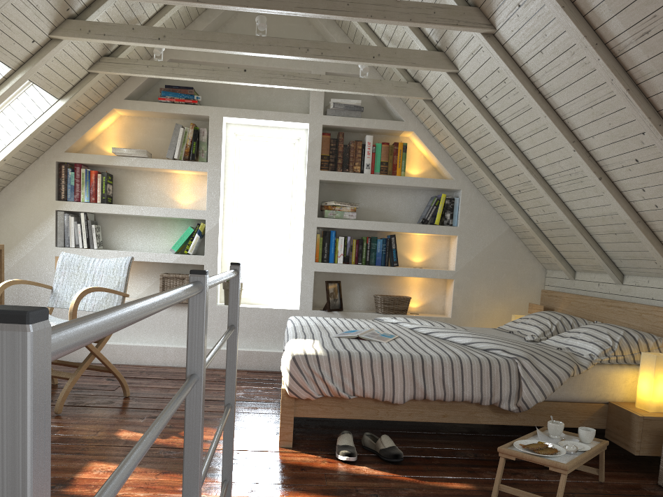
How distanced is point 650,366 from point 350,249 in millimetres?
2355

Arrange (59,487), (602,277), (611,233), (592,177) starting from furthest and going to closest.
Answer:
(602,277) → (611,233) → (592,177) → (59,487)

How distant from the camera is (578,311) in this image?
3.80 metres

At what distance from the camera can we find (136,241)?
4604 millimetres

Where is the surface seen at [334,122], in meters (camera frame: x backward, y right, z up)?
(-4.50, 0.02, 0.88)

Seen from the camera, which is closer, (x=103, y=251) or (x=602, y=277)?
(x=602, y=277)

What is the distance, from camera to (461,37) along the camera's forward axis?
312 centimetres

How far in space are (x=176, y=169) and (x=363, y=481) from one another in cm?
285

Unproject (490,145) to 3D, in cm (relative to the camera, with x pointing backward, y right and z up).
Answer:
(-378, 95, 61)

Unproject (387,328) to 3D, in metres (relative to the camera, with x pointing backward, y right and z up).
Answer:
(-3.43, 0.31, -0.45)

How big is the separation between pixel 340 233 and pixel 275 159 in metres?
0.76

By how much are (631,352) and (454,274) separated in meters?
1.81

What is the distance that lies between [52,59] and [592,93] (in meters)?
2.74

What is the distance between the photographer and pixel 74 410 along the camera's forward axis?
306 cm

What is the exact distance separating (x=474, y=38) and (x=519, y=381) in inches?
63.3

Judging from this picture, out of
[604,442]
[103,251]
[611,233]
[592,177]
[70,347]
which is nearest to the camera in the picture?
[70,347]

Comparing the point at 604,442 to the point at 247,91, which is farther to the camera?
the point at 247,91

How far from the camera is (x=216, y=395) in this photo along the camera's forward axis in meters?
3.56

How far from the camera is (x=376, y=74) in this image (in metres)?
4.52

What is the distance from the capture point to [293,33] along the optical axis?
469cm

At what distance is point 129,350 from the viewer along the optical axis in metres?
4.32

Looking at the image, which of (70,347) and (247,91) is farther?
(247,91)

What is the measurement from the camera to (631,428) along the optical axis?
2.56 meters
